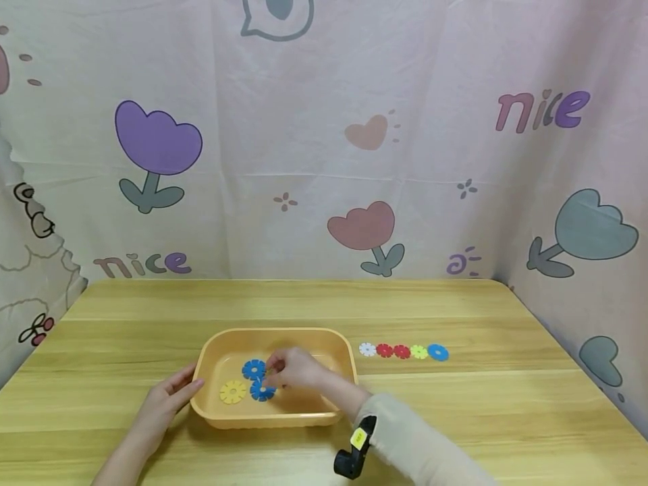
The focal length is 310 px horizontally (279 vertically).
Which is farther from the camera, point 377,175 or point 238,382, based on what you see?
point 377,175

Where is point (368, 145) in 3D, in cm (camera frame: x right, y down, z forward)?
(8.3, -20.6, 59.3)

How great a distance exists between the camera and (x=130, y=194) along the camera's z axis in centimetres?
59.1

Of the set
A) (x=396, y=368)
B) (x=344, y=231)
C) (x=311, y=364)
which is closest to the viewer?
(x=311, y=364)

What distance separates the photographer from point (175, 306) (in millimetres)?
648

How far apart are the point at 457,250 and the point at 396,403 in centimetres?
49.2

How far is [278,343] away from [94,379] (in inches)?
11.39

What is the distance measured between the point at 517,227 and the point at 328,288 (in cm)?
48.4

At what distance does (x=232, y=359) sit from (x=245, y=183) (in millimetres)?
363

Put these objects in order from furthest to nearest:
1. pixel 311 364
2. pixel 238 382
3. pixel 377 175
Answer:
pixel 377 175
pixel 238 382
pixel 311 364

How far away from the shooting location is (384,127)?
57.6 centimetres

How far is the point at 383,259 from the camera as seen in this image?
2.490ft

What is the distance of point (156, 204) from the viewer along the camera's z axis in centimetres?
60.8

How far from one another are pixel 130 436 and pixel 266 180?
1.574ft

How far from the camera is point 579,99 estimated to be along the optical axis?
0.603 meters

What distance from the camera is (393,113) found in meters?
0.565

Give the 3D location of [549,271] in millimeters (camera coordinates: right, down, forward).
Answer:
(479, 67, 683)

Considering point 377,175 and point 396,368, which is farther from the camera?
point 377,175

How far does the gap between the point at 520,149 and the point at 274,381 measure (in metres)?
0.666

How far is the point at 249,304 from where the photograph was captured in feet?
2.209

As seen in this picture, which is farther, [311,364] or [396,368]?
[396,368]

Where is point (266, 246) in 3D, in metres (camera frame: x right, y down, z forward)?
(-0.130, 0.009, 0.705)

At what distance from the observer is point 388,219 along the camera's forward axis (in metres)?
0.696
